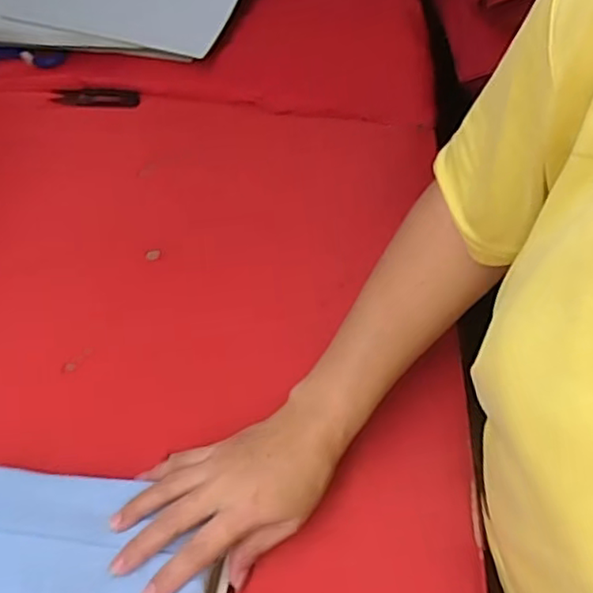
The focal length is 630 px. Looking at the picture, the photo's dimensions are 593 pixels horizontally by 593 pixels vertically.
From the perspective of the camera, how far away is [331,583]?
42.7 centimetres

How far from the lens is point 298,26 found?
0.698 meters

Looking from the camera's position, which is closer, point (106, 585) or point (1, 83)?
point (106, 585)

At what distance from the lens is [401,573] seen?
0.431 m

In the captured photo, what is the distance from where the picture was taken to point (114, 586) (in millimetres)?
403

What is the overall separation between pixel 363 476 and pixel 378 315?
12.0 centimetres

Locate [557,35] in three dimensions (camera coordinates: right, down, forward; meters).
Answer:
(0.107, -0.108, 0.259)

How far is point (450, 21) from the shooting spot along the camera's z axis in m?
0.791

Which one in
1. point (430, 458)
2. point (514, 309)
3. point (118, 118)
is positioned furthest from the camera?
point (118, 118)

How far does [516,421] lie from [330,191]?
1.174ft

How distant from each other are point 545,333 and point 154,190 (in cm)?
45.4

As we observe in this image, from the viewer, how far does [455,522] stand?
1.443 feet

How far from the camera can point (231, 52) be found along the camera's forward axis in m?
0.665

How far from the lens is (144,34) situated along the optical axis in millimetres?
1165

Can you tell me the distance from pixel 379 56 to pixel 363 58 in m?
0.020

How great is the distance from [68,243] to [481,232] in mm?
405

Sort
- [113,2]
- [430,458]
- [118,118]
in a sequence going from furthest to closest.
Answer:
[113,2]
[118,118]
[430,458]

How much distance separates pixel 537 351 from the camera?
0.871 ft

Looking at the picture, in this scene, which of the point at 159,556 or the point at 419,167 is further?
the point at 419,167

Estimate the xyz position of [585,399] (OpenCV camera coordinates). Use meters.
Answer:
(0.112, 0.040, 0.244)

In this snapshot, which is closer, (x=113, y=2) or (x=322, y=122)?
(x=322, y=122)

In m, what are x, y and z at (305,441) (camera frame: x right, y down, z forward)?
(0.006, 0.097, 0.420)

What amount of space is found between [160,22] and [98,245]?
2.282 feet
